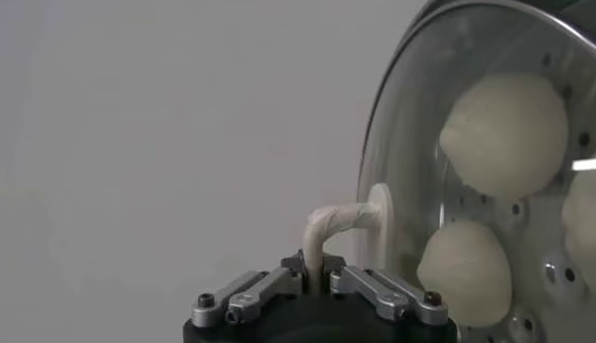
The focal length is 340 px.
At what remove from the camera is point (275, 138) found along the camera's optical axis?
0.477 m

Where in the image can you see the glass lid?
[415,135]

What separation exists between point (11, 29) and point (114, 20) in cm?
13.0

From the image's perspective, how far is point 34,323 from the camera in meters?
0.419

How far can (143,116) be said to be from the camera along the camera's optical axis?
46.1 cm

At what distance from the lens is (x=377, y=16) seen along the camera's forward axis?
0.512 m

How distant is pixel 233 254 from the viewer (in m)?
0.457

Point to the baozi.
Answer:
(503, 119)

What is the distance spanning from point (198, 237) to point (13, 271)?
0.769 ft

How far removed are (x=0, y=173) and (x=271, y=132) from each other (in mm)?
353

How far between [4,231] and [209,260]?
0.261m

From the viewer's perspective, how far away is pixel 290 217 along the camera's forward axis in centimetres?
46.7

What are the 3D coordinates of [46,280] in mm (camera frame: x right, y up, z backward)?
(-323, -140, -425)

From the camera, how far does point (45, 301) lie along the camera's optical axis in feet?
1.386

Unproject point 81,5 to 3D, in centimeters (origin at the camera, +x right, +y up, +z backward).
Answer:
(-30.1, 23.0, -47.2)

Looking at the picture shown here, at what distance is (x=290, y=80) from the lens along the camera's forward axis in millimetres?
489
